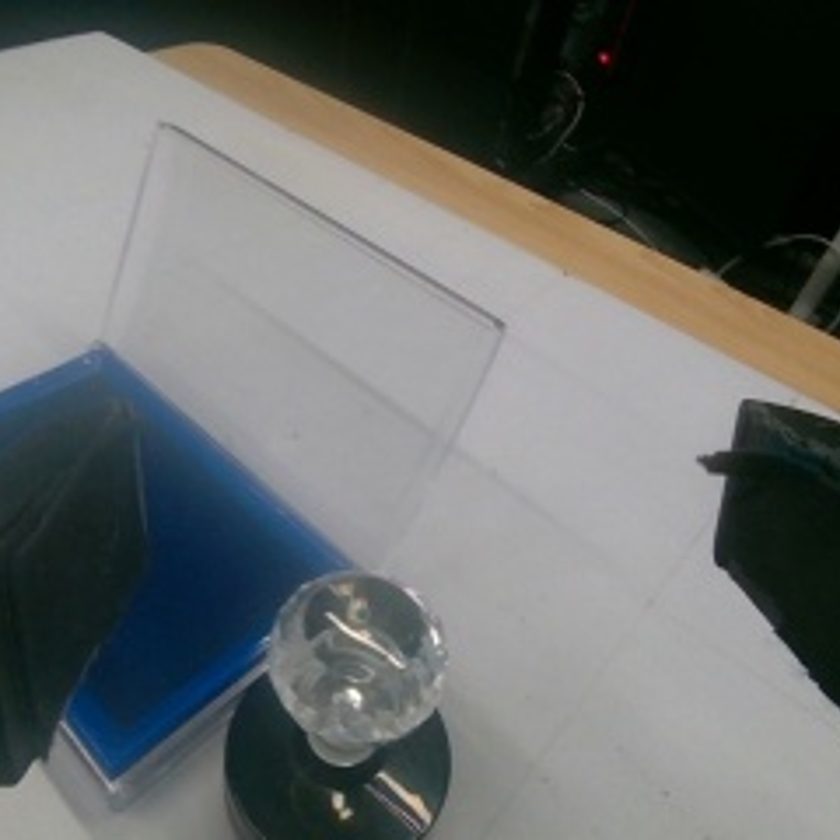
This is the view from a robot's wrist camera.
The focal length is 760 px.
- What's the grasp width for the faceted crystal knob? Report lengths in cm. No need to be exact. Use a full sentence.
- Width-wise, the faceted crystal knob comes in at 3 cm.
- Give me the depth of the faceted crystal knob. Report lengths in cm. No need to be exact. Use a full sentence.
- The camera sees the faceted crystal knob at a depth of 14 cm.
